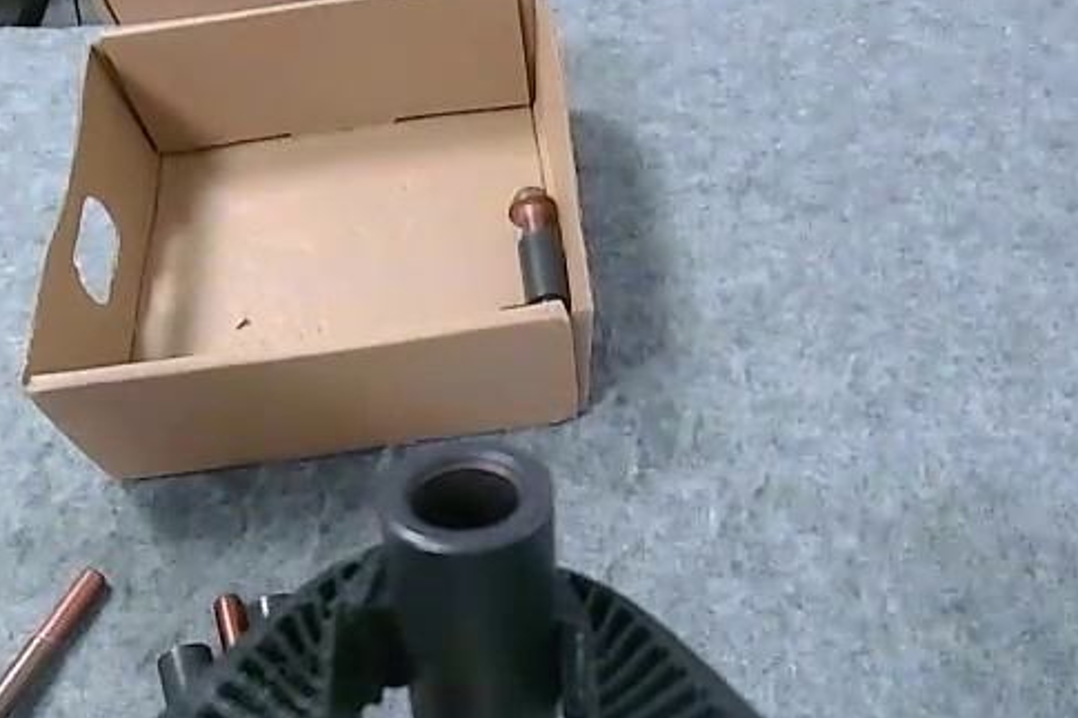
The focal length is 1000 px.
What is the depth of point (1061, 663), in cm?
32.0
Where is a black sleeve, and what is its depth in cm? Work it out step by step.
Location: (472, 599)
Edge pixels: (393, 611), (559, 602)
Span in the image = √((559 − 393)² + (611 − 602)²) = 166 px
Actual span ≈ 2.0 cm
Distance from the camera = focal length × actual span ÷ span in the image = 1000 × 2.0 ÷ 166 = 12.0 cm
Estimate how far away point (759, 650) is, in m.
0.331
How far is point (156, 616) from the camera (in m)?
0.363
